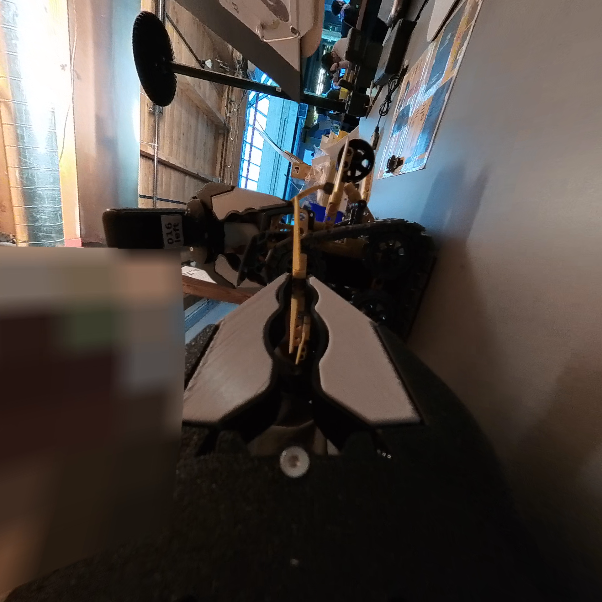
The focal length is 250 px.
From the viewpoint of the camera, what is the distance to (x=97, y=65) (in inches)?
79.50

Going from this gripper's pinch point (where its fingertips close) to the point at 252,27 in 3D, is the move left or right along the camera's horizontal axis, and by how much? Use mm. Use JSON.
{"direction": "left", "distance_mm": 62}

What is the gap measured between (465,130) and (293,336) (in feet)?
0.564

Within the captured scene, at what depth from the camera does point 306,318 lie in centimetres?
14.9

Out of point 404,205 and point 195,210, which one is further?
point 195,210

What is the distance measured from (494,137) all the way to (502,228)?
0.186 ft

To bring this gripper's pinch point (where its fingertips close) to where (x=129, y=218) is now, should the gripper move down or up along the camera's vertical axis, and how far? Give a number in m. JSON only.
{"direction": "up", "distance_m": 0.064}

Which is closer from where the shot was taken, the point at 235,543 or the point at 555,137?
the point at 235,543

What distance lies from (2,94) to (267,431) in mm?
2603

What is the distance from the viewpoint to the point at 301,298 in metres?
0.145

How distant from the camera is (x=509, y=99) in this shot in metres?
0.127

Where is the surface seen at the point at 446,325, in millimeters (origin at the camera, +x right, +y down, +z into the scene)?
(81, 14, 140)

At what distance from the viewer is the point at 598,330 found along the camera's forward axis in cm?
7.1

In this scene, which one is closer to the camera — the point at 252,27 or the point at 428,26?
the point at 428,26

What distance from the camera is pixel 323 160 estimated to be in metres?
0.897

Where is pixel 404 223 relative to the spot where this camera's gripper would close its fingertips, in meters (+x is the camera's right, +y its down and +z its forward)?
(0.068, -0.036, 0.012)

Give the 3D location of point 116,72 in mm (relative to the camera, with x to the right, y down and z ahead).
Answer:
(-1542, -1911, 2114)

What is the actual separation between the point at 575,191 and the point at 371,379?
9.4 cm

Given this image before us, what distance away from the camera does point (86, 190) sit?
228.0cm

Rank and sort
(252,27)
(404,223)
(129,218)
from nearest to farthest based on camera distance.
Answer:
(404,223) < (129,218) < (252,27)

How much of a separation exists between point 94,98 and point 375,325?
3129 millimetres

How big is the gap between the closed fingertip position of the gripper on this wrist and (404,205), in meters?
0.156

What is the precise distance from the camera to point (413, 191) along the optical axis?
22.9 centimetres

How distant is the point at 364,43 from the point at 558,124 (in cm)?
68.0

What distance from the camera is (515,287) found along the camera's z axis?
100 mm

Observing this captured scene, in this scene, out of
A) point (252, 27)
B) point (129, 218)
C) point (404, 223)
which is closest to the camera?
point (404, 223)

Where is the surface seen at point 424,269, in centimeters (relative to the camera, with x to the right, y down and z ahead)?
(8.3, -2.1, 17.0)
